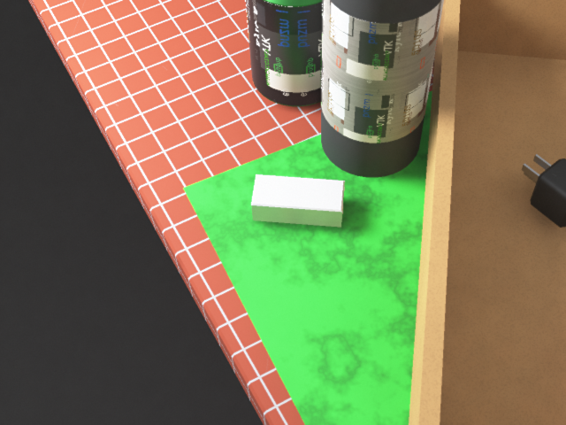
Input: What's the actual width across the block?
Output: 1.3 in
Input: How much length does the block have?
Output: 2.5 in
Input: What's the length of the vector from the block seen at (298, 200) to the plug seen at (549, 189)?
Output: 6.7 in
